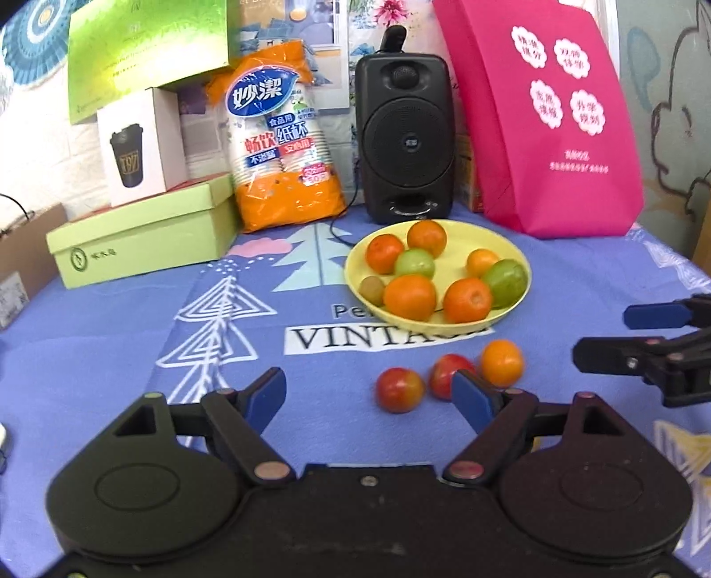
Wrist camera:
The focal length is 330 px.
Which of the two, the spot at (420,380) or the spot at (294,212), is further from the camera? Answer: The spot at (294,212)
I'm trying to figure out how much farther back the spot at (637,230) is than the spot at (124,390). Any idea? In m, please. Answer: 0.22 metres
What distance separates the spot at (317,403) from the camera? In m, please. Answer: 0.21 metres
